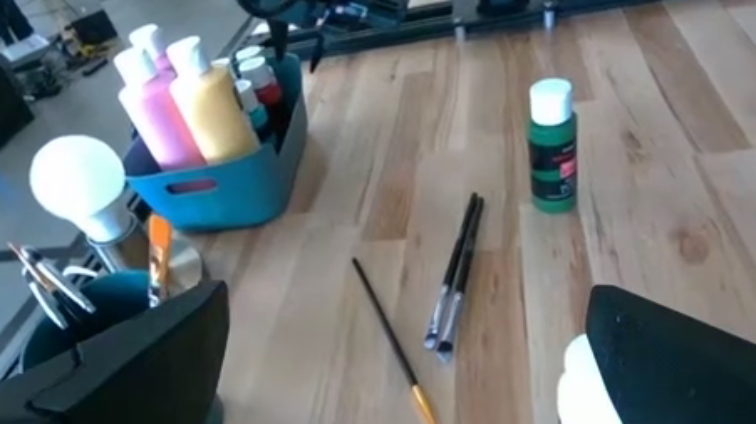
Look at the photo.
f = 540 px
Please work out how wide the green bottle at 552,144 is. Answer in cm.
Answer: 3.2 cm
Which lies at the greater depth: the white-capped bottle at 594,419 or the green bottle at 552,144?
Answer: The green bottle
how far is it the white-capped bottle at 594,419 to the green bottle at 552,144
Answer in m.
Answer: 0.212 m
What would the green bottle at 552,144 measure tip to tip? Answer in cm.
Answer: 10.1 cm
